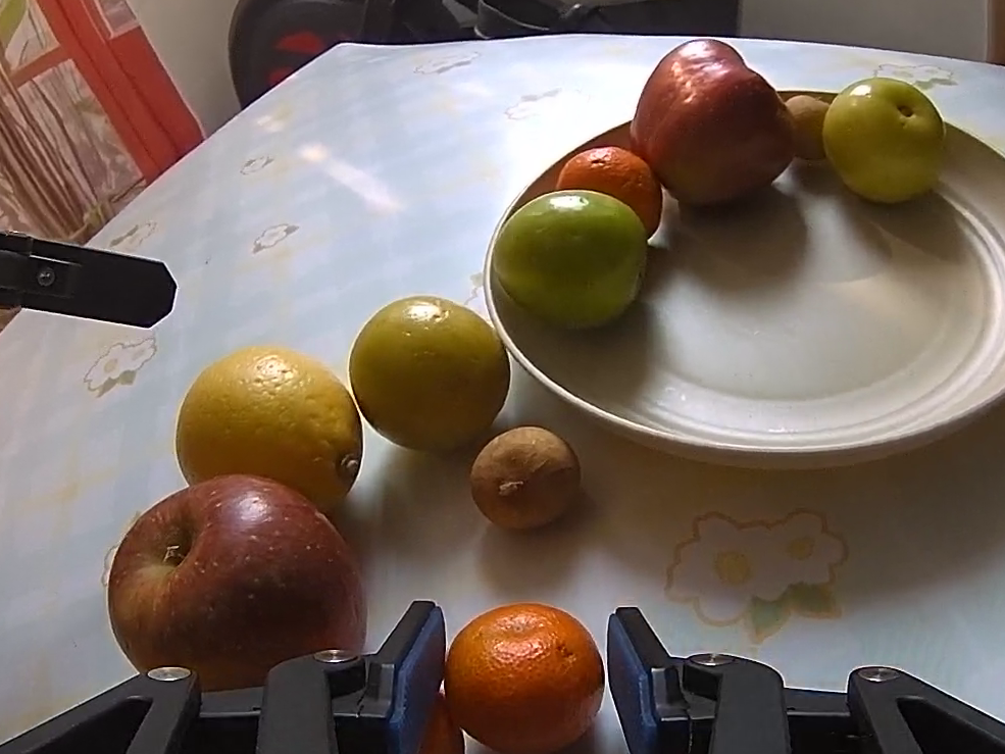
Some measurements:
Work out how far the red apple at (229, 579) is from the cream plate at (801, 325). The actual distance between the red apple at (229, 579) and the cream plate at (801, 325) is close to 182 millimetres.
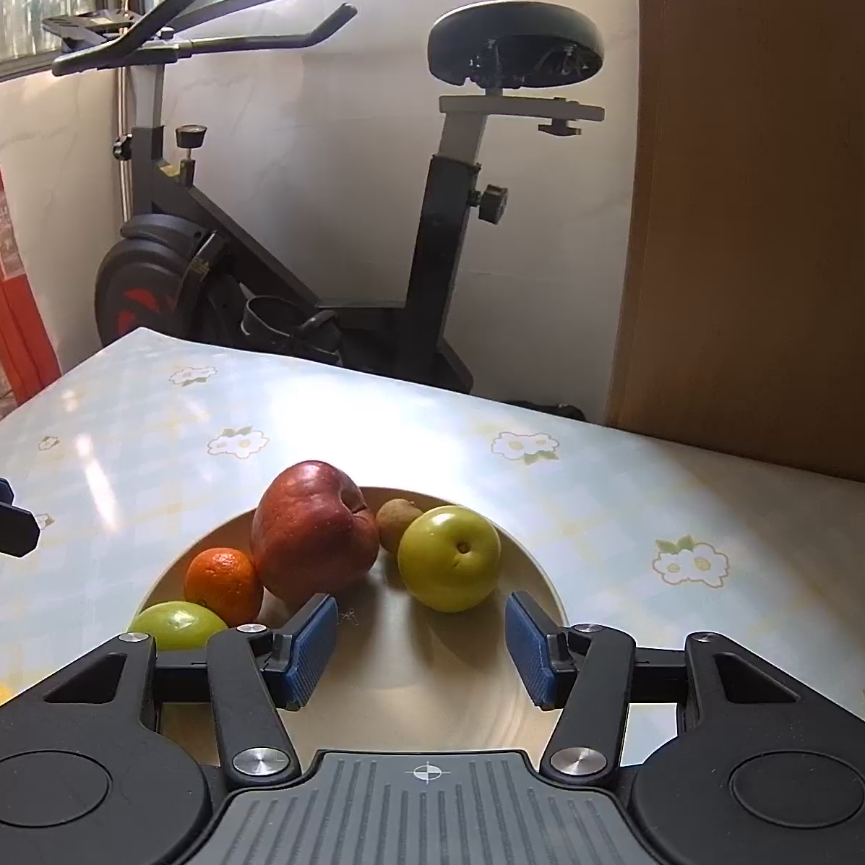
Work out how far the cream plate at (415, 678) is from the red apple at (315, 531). The actual distance between the cream plate at (415, 678) and the red apple at (315, 531) is close to 77 millimetres.
